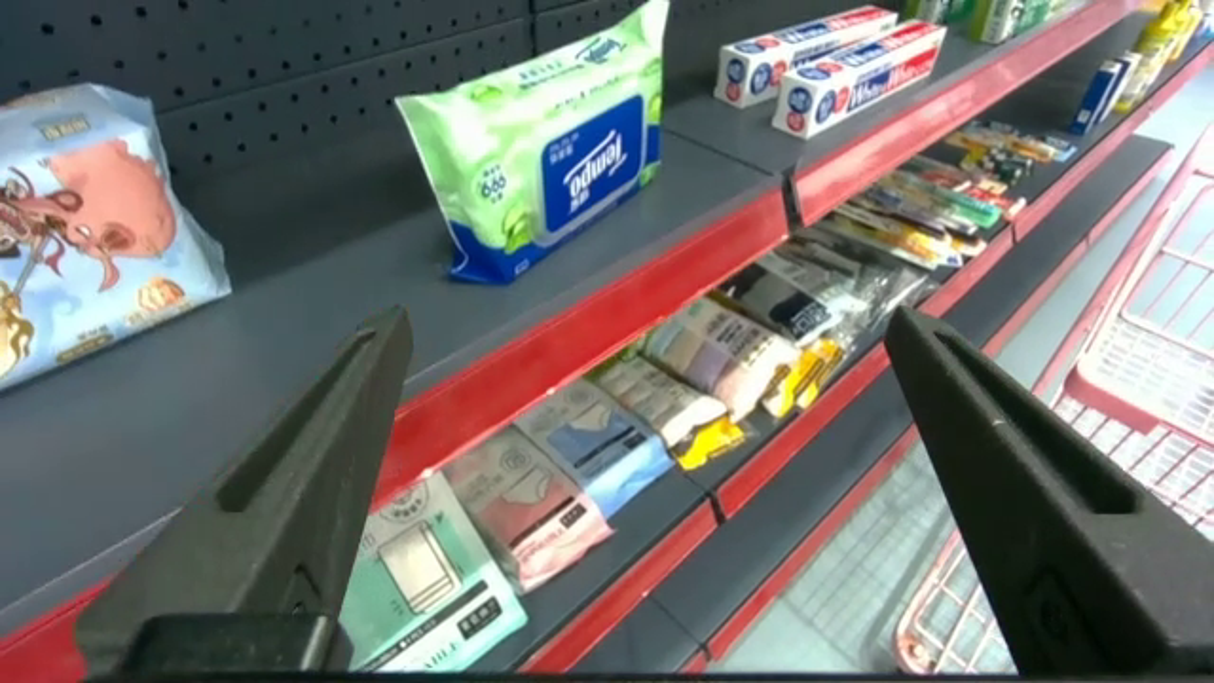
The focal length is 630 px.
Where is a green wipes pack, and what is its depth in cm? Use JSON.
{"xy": [537, 135], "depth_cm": 33.0}
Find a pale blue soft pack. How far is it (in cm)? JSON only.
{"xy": [604, 446], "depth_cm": 75.6}
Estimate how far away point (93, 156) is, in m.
0.294
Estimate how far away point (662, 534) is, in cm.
72.4
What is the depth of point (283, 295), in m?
0.378
